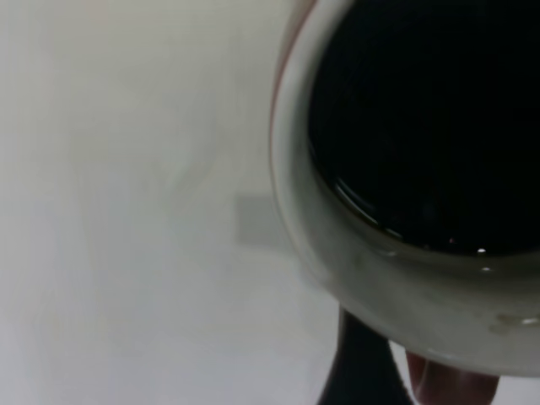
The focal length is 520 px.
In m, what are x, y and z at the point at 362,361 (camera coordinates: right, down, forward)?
(0.016, 0.028, 0.094)

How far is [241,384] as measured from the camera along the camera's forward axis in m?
0.22

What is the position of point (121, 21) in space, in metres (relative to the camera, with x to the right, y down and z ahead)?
(-0.050, -0.061, 0.170)

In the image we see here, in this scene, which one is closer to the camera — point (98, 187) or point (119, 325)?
point (98, 187)

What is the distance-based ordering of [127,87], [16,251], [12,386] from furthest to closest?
1. [12,386]
2. [16,251]
3. [127,87]

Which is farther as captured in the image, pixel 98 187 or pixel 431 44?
pixel 98 187

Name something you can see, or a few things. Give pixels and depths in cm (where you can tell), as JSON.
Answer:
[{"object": "coffee", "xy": [429, 126], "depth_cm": 16.2}, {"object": "red handle", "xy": [447, 385]}]

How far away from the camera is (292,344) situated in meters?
0.21

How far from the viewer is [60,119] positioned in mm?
192

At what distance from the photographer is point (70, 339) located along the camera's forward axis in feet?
0.76

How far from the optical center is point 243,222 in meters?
0.19

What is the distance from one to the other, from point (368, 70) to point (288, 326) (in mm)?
104

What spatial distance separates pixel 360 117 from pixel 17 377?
0.20 m

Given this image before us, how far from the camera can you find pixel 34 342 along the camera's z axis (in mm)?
238

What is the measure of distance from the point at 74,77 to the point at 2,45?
28mm

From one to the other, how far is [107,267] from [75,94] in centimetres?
7.0

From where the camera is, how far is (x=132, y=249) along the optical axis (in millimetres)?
206

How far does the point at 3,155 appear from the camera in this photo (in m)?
0.20
